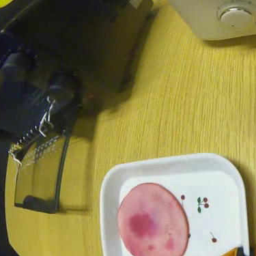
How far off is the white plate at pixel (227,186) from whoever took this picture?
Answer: 13.9 cm
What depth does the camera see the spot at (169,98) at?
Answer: 22.9 cm
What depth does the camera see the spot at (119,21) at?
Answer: 28.9 cm
